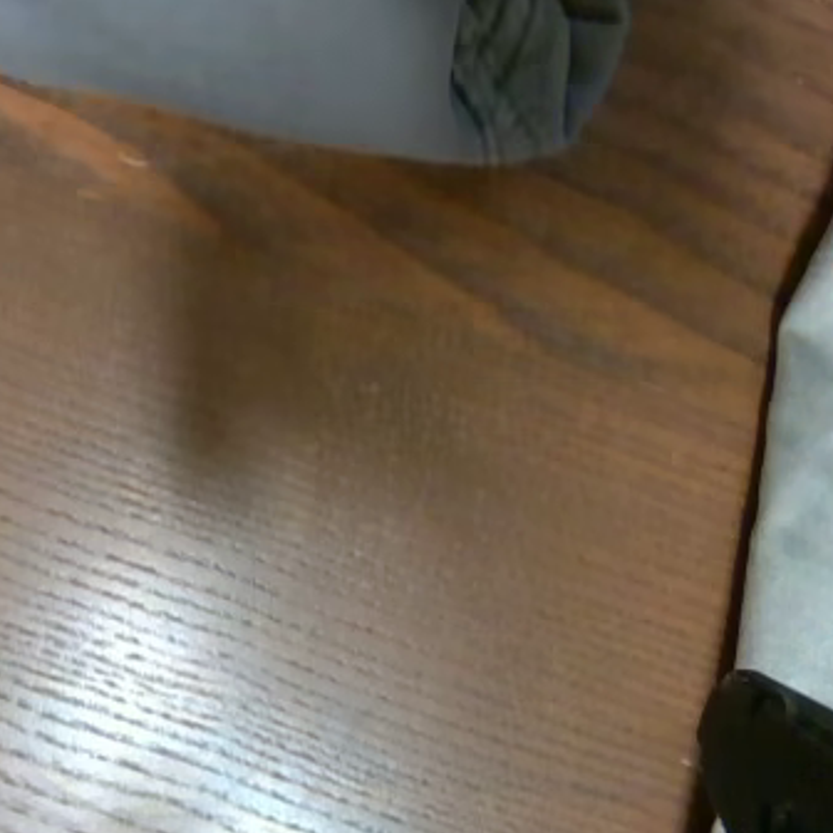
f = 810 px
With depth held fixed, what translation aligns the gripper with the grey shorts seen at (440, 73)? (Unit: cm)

2.1 to the right; 6.7 up

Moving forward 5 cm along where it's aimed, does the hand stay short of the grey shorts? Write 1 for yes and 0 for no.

1

